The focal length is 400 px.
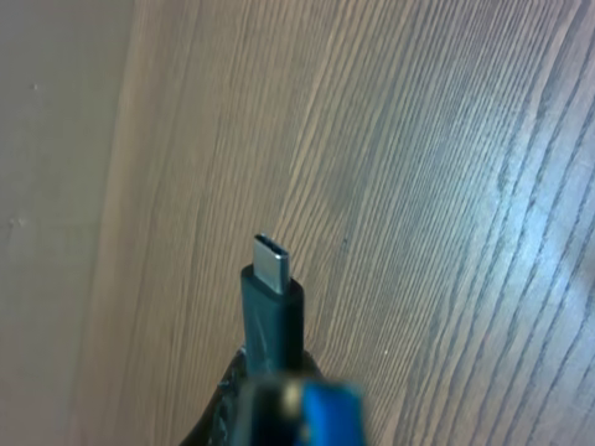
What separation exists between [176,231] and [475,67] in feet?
1.195

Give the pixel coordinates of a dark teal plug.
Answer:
(272, 304)

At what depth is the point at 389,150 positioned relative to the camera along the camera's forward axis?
0.294 meters

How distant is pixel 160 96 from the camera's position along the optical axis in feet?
1.664

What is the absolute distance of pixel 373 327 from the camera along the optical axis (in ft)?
0.999

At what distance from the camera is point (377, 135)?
0.983ft

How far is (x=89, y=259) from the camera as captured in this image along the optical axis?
2.151 feet

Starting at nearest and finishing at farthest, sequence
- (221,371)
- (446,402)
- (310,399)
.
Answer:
1. (310,399)
2. (446,402)
3. (221,371)

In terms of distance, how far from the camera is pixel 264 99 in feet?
1.247

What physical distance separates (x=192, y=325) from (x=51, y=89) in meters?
0.369

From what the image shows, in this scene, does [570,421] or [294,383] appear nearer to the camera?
[294,383]

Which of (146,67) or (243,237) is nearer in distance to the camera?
(243,237)

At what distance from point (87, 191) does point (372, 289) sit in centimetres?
50.0

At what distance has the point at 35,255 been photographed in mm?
595

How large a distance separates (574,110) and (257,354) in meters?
0.225

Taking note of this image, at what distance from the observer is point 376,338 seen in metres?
0.303

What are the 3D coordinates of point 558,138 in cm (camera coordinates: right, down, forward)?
(14.4, -4.7, 22.4)

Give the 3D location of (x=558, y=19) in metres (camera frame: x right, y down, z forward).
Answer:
(0.144, -0.113, 0.223)
